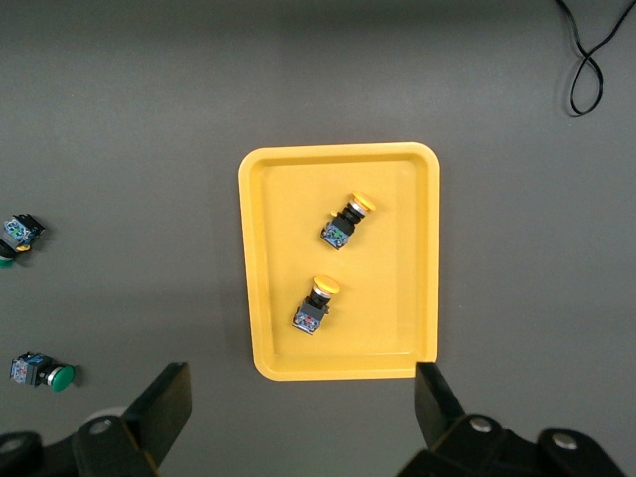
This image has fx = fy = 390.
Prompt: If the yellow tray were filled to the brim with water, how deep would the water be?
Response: 2.7 centimetres

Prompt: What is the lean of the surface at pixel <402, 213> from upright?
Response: 90 deg

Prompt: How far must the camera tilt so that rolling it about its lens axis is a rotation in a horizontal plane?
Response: 11 deg

